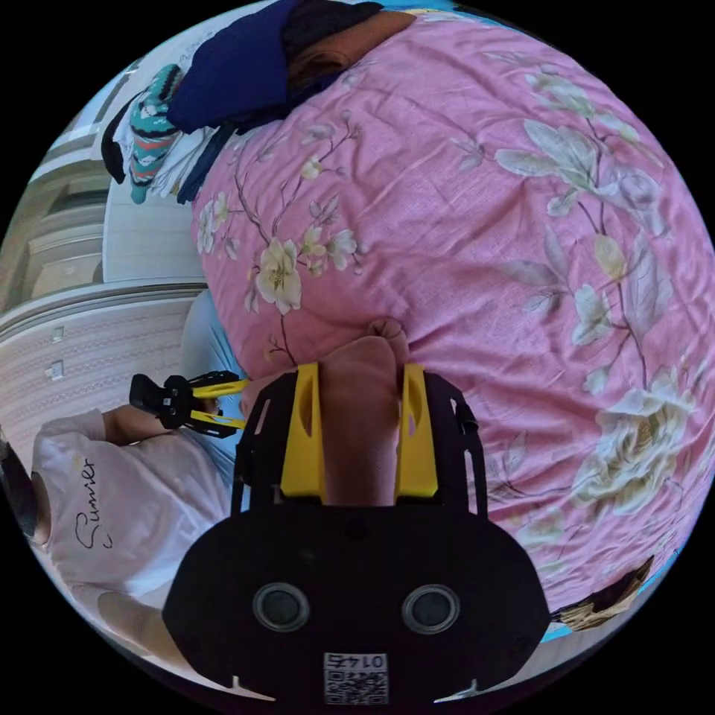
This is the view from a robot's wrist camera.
From this vantage point, how far off is the surface at column 497, row 214?
10.8 centimetres.
Check whether the surface at column 208, row 504 lies at a greater depth than the surface at column 261, row 244. (Y/N)
Y.
I want to know how far the surface at column 410, row 253 is from the surface at column 421, row 307.
4.4 centimetres.
How far would I have to move to get from the surface at column 199, row 231 to the surface at column 328, row 177 in a straight line?
38.6 centimetres.
Compare the depth of the surface at column 199, row 231 and the surface at column 410, row 253. Which is farther?
The surface at column 199, row 231.
distance the surface at column 261, row 244 and the surface at column 497, row 214
26.1 centimetres.
Are the camera and the surface at column 328, row 177 separated by more than 28 centimetres? (Y/N)
N.
